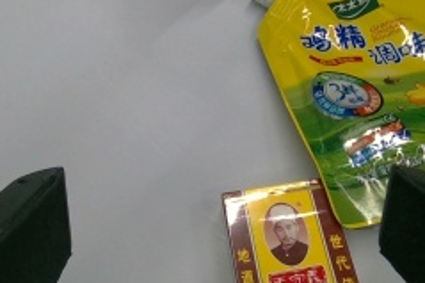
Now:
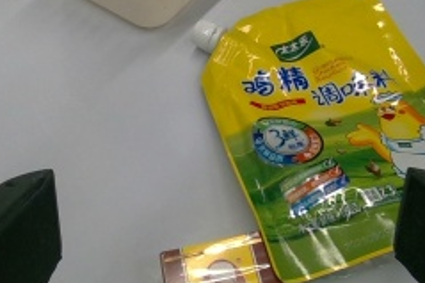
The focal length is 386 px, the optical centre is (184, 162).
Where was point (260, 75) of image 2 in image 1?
[317, 31]
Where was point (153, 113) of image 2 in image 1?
[208, 63]
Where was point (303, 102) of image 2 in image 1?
[360, 60]
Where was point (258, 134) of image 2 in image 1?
[318, 87]
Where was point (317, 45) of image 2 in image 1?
[376, 4]
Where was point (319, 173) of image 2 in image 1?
[379, 127]
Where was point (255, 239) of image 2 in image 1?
[314, 186]
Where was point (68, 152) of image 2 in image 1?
[124, 97]
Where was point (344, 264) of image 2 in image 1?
hidden
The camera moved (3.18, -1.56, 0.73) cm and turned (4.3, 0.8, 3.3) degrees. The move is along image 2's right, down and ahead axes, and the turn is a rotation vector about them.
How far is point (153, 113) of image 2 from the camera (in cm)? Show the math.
Same point in image 1: (208, 63)
Lens distortion: small
With the camera's turn undone = (208, 63) rotated by (-4.3, -0.8, -3.3) degrees = (197, 92)
Disparity in x = 197 − 153 = 44 px
Pixels from centre = 197 − 184 = 13 px
Depth = (focal length × move right − pixels from centre × move ahead) ÷ disparity = (386 × 3.18 − 13 × 0.73) ÷ 44 = (1227.48 − 9.49) ÷ 44 = 1217.99 ÷ 44 = 27.7 cm
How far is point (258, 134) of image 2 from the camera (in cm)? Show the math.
Same point in image 1: (318, 87)
Lens distortion: small
With the camera's turn undone = (318, 87) rotated by (-4.3, -0.8, -3.3) degrees = (307, 110)
Disparity in x = 307 − 258 = 49 px
Pixels from centre = 307 − 184 = 123 px
Depth = (focal length × move right − pixels from centre × move ahead) ÷ disparity = (386 × 3.18 − 123 × 0.73) ÷ 49 = (1227.48 − 89.79) ÷ 49 = 1137.69 ÷ 49 = 23.2 cm
